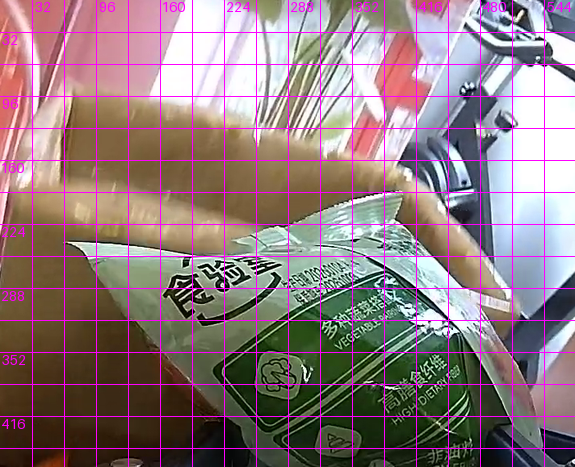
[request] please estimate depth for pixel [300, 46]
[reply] I'd estimate 65.0 cm.
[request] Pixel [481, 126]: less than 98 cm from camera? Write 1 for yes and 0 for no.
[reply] 0
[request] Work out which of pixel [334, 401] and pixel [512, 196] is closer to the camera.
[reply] Pixel [334, 401].
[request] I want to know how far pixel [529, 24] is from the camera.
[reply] 138.1 cm or so.
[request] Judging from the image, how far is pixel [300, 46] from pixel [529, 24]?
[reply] 99.6 cm or so.
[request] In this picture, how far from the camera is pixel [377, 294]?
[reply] I'd say 12.3 cm.
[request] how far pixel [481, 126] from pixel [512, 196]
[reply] Close to 29.4 cm.
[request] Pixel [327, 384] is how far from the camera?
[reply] The camera is 11.4 cm from pixel [327, 384].
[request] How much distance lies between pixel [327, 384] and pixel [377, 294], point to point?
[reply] Looks like 2.2 cm.
